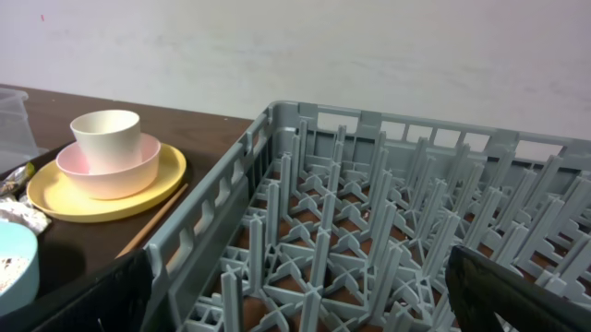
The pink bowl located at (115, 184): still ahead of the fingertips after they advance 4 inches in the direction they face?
yes
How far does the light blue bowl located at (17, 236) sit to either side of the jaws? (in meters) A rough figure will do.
Approximately 0.25 meters left.
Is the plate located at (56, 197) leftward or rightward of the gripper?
Left, I think.
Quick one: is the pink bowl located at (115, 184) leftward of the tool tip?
yes
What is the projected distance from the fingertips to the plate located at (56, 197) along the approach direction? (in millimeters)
That'd be 241 millimeters.
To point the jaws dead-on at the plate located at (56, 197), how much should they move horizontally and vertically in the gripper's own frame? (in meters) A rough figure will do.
The alignment correction needed for the plate located at (56, 197) in the tool frame is 0.29 meters left and 0.12 meters down.
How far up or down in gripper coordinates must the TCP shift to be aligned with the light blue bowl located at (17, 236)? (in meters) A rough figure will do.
The gripper should go 0.10 meters down.
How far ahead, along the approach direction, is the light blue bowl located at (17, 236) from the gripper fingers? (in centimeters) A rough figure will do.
Close to 14 centimeters.
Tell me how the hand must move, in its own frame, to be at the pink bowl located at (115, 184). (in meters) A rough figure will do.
Move the gripper 0.21 meters left, 0.10 meters down and 0.24 meters forward.
